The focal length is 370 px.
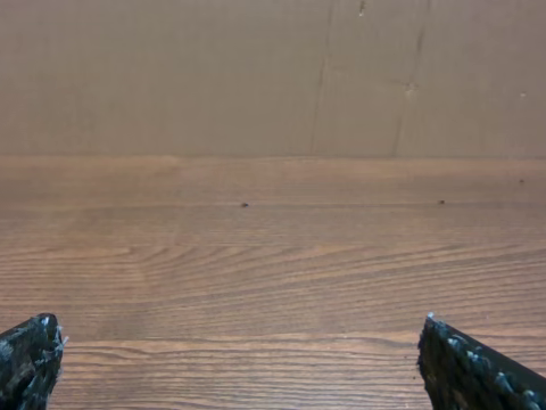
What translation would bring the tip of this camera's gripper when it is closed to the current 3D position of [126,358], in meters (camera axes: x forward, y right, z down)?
(0.172, -0.101, 0.080)

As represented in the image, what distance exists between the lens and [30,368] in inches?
3.04

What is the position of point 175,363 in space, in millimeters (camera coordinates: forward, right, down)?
(267, -72, 117)

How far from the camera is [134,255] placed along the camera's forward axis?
0.368 meters

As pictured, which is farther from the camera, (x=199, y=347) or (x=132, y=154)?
(x=132, y=154)

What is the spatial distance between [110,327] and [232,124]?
1.277 ft

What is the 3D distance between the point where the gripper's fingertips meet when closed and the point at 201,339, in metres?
0.210

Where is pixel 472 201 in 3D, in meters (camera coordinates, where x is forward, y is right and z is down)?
(0.513, 0.267, -0.005)

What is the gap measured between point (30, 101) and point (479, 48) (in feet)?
2.291

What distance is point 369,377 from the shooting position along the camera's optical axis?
0.271 m

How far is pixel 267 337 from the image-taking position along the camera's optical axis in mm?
294

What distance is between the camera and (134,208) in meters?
0.446

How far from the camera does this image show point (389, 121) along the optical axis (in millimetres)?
629

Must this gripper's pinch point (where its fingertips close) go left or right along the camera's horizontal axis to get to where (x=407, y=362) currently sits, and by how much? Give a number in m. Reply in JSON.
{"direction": "right", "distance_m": 0.109}

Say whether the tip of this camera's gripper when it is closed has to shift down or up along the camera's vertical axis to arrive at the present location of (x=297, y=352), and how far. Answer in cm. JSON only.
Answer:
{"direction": "down", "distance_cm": 7.9}

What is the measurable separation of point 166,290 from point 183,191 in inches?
7.43

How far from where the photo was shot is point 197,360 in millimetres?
271

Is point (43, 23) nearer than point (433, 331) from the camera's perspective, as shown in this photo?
No

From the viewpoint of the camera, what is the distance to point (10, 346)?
7.1 centimetres

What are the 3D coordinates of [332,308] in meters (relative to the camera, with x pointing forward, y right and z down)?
(0.328, 0.052, 0.090)

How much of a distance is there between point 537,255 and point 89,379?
44.9 cm

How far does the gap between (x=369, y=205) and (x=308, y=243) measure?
12.1 cm

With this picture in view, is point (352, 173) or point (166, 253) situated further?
point (352, 173)

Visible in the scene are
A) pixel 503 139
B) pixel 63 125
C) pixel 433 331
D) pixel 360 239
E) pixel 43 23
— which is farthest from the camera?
pixel 503 139

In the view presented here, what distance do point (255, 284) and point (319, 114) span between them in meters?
0.355

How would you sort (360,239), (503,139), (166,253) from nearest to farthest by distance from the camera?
(166,253) < (360,239) < (503,139)

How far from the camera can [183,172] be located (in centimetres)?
53.9
